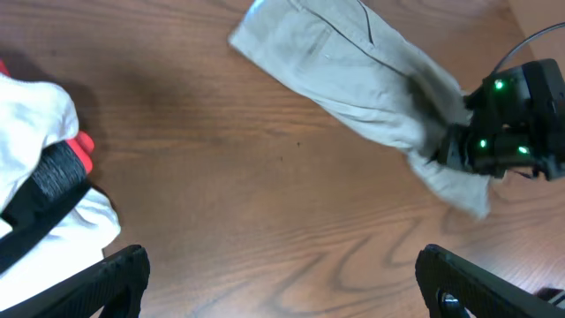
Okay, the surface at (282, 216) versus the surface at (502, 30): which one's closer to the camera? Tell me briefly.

the surface at (282, 216)

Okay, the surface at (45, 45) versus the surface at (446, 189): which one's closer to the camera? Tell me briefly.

the surface at (45, 45)

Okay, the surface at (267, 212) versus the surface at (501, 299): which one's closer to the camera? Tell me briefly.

the surface at (501, 299)

